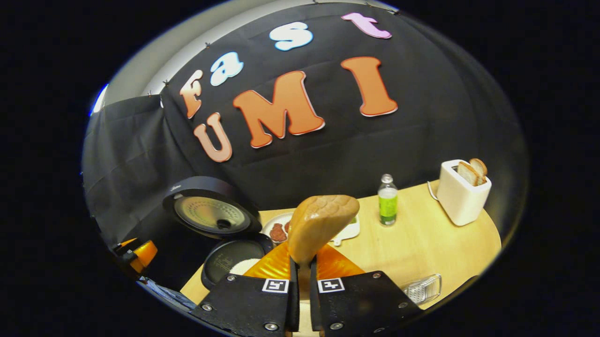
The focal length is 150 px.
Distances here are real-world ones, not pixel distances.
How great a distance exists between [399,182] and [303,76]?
0.672 meters

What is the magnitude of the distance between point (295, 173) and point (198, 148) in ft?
2.114

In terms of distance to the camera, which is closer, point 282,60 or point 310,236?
point 310,236

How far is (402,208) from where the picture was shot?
456mm

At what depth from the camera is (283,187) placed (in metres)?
0.757

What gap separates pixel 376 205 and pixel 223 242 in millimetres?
577

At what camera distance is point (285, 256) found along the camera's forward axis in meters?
0.100

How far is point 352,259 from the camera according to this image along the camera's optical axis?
352mm

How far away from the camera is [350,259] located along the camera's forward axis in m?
0.355

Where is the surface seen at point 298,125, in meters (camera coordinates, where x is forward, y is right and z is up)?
(0.594, -0.009, 0.220)

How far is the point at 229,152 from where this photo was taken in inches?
28.93

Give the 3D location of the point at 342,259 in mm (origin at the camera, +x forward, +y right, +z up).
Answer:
(93, 32, -76)

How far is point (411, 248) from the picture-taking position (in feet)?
0.930

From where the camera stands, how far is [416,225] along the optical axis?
13.70 inches

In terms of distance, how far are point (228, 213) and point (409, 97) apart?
776mm

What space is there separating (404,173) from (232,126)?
859mm

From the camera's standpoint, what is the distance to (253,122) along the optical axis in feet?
2.068

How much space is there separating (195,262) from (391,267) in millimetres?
1232

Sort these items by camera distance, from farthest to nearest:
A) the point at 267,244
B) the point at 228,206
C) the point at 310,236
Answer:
the point at 267,244, the point at 228,206, the point at 310,236

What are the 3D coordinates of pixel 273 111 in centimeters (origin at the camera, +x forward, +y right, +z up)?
(58.6, -11.5, 29.5)

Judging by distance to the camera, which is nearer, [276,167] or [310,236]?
[310,236]

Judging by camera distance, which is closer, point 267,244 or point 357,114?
point 267,244

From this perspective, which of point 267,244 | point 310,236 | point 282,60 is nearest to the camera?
point 310,236
